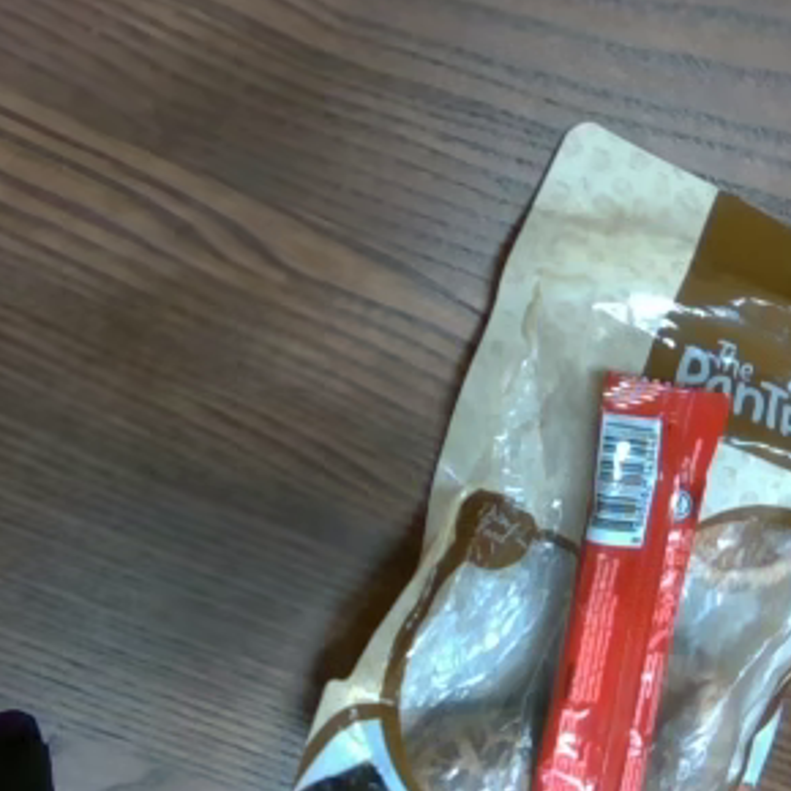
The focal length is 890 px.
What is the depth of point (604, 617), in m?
0.227
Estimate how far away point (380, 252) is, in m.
0.235
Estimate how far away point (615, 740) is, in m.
0.234
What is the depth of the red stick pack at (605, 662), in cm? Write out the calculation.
Physical size ≈ 2.8 cm
Edge pixels: (562, 654), (664, 673)
Size in pixels = √((664 - 562)² + (673 - 654)²) = 104 px
Distance from the camera = focal length · physical size / size in pixels = 890 · 2.8 / 104 = 24.0 cm
